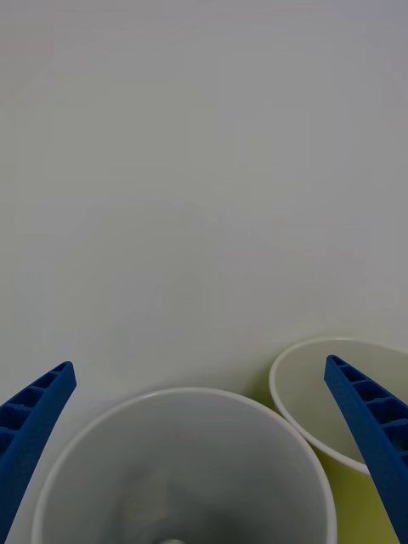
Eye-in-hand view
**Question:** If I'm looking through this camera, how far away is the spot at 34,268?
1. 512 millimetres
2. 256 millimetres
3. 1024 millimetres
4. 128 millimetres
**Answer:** 2

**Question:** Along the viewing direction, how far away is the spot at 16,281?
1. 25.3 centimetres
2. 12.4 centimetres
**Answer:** 1

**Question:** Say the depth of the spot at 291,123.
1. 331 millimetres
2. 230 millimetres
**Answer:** 1

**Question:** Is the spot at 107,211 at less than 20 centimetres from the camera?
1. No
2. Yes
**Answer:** 1

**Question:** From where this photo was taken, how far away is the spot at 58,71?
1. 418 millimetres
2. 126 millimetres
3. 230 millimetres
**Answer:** 3

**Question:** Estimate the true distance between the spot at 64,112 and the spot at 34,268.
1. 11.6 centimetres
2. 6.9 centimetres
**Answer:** 1

